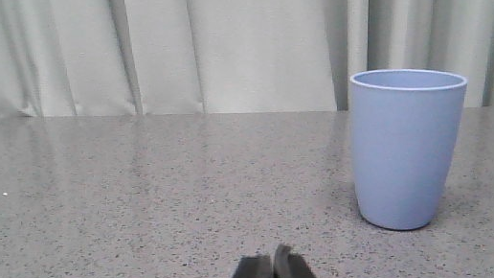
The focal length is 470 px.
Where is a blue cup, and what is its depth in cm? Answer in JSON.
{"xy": [407, 148], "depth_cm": 30.6}
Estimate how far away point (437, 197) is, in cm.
33.5
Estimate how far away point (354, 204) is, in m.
0.383
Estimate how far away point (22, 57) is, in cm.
64.3
